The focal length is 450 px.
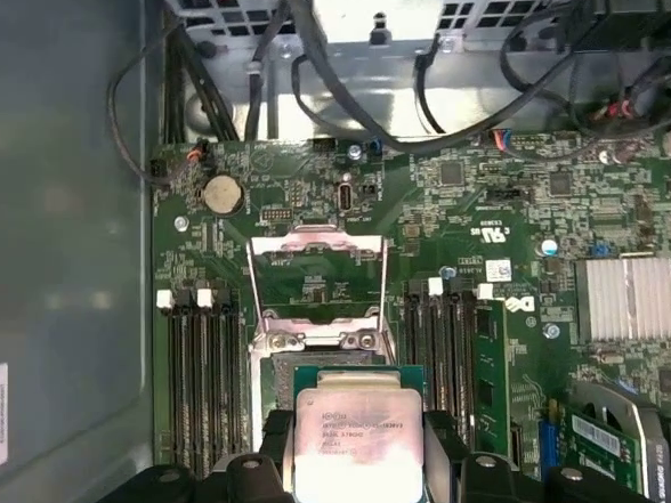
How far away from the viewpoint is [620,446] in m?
0.173

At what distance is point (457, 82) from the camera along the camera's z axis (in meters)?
0.261

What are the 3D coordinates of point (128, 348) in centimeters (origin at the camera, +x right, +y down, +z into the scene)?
(-10.1, 4.7, 21.8)

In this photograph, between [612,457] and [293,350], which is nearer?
[612,457]

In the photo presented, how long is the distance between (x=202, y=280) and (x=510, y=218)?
0.168 metres

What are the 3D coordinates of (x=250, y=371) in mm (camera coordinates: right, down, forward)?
(-44, 62, 236)

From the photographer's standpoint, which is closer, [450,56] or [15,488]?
[15,488]

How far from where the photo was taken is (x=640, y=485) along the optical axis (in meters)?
0.164

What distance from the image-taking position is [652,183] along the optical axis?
242 millimetres

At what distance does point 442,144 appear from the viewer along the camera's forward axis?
0.774 feet

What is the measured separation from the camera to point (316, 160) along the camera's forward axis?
0.246 meters

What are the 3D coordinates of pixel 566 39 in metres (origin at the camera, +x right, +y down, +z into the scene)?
(0.101, -0.092, 0.196)

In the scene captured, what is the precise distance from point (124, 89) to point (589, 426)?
265 mm

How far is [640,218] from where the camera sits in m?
0.239

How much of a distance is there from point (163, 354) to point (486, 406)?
0.546ft

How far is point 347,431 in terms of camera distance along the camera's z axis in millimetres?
152

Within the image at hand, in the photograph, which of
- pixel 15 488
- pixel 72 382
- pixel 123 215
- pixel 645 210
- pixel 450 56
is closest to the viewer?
pixel 15 488

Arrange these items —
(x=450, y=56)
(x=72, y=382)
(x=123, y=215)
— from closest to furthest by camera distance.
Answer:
(x=72, y=382), (x=123, y=215), (x=450, y=56)

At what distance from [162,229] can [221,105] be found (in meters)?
0.078

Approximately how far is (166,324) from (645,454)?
22.0 centimetres

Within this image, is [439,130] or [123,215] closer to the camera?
[123,215]

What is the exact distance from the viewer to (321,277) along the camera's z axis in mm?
241

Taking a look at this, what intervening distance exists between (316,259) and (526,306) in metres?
0.114
